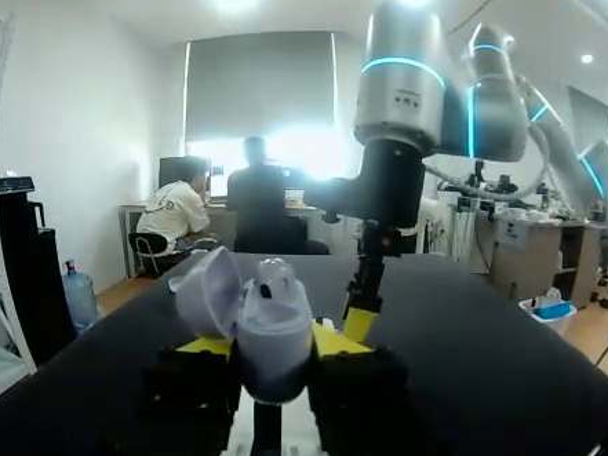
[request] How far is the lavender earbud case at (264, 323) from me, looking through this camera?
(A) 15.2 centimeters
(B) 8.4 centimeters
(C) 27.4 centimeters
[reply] (B)
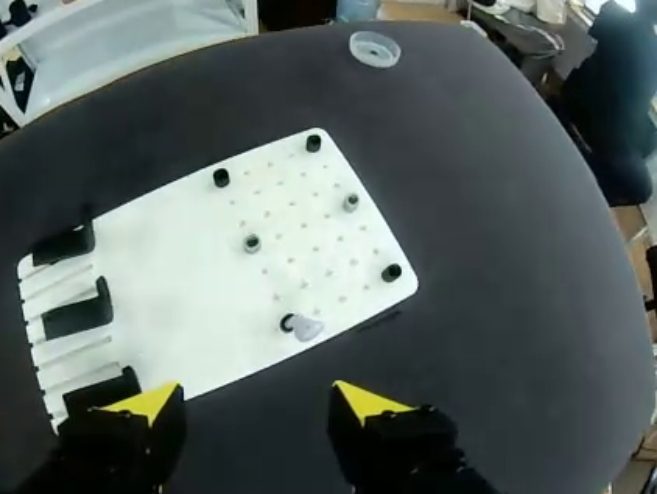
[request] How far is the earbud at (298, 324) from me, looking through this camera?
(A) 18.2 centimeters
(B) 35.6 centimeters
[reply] (A)
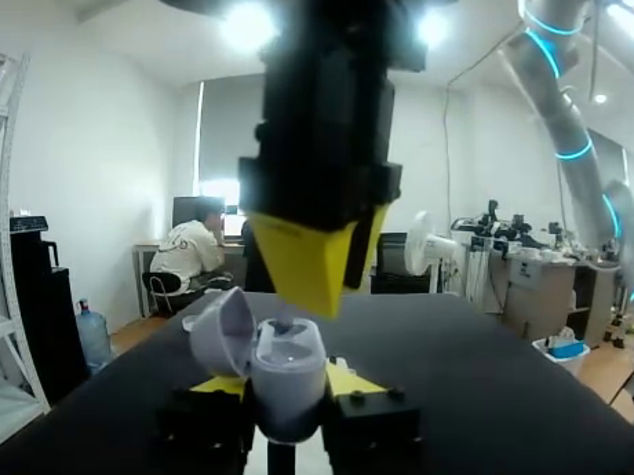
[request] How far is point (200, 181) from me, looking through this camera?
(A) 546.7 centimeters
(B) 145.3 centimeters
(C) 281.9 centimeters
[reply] (C)
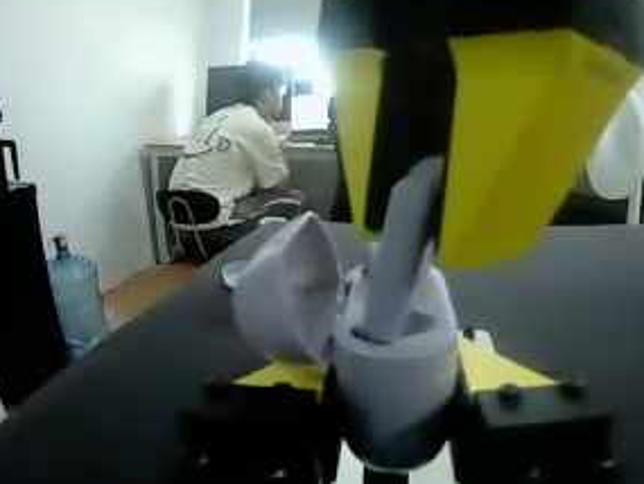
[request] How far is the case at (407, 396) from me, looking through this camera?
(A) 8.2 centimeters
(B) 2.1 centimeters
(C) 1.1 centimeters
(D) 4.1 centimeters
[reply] (A)
